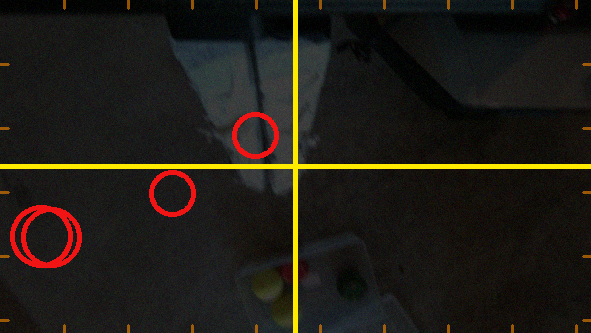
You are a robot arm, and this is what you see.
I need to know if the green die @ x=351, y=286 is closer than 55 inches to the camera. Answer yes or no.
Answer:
yes
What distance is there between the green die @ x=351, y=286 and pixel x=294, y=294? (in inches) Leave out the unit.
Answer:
5.4
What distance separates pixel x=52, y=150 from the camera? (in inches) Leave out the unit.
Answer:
25.4
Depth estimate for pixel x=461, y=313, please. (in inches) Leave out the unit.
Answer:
26.5
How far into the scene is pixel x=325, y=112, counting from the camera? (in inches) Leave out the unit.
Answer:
24.4
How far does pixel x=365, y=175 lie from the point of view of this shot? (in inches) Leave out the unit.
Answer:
25.0
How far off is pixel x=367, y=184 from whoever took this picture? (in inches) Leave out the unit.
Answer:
25.1
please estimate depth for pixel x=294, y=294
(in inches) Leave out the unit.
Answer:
26.1
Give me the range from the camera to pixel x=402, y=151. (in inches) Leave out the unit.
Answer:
24.8
